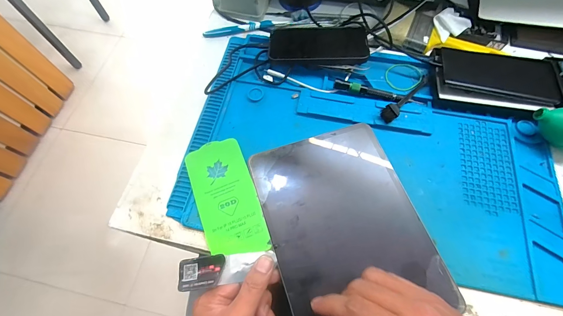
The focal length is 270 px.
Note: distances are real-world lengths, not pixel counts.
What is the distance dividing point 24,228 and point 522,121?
156.1 centimetres

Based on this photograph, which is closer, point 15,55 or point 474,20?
point 474,20

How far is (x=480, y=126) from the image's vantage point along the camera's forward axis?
0.384 metres

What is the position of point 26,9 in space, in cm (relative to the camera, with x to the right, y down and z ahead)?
(-108.4, -63.0, 114.7)

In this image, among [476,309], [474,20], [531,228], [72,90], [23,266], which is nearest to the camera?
[476,309]

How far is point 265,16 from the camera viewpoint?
0.488 m

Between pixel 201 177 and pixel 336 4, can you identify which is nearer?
pixel 201 177

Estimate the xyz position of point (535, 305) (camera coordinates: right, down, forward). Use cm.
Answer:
(27.2, 15.9, 29.0)

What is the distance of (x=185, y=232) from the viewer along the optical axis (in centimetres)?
32.9

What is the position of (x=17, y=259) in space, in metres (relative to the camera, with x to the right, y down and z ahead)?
(-1.002, 0.388, 1.026)

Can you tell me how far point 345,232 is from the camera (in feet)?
1.031

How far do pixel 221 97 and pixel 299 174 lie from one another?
17.1cm

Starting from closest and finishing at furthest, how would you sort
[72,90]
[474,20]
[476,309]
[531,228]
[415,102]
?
[476,309] < [531,228] < [415,102] < [474,20] < [72,90]

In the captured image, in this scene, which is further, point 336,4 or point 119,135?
point 119,135

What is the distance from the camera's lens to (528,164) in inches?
14.01

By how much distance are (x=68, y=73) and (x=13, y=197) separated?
0.641m

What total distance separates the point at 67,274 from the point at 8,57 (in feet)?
2.848

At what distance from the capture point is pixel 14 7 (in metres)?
1.136

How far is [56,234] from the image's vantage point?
41.72 inches

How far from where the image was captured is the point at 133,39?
1.498 m

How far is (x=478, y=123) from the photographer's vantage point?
385 millimetres

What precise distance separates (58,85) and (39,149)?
1.021 ft

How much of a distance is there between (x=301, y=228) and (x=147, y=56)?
1.420m
